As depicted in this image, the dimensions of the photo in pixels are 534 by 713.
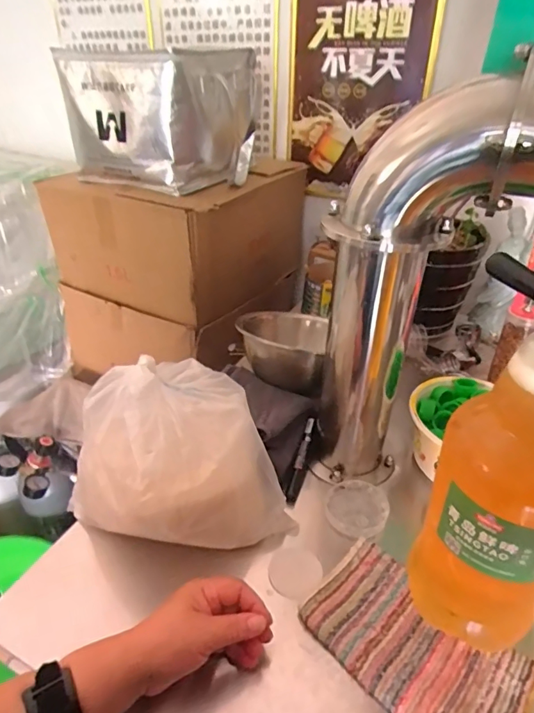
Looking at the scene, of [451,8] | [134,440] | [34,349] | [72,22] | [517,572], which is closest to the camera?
[517,572]

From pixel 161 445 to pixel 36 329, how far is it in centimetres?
108.8

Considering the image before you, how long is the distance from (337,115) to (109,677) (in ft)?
3.956

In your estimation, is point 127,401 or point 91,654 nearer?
point 91,654

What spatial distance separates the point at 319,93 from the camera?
115.3 centimetres

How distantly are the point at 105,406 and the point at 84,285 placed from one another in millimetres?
783

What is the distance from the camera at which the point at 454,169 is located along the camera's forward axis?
426mm

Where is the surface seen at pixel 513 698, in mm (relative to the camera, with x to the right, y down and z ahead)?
(230, 319, 423)

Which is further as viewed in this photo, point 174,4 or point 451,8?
point 174,4

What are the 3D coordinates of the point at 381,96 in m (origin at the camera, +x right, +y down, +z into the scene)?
(0.272, -0.619, 1.078)

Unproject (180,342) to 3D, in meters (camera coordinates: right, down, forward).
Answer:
(-0.198, -0.032, 1.041)

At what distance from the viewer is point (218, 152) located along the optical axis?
0.942 meters

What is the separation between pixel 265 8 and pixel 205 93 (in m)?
0.400

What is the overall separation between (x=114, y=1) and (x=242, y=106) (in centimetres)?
66.3

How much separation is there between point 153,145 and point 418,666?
35.62 inches

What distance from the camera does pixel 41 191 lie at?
3.474 ft

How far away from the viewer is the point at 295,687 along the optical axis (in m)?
0.434

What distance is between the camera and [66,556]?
541 millimetres

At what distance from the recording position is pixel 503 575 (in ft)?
1.127

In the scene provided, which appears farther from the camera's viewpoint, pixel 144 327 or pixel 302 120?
pixel 302 120

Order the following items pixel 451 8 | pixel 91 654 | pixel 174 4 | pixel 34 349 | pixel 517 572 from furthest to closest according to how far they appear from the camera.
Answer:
pixel 34 349 → pixel 174 4 → pixel 451 8 → pixel 91 654 → pixel 517 572

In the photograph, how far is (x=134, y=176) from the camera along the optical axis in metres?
0.966

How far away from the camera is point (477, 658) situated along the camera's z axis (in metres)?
0.451
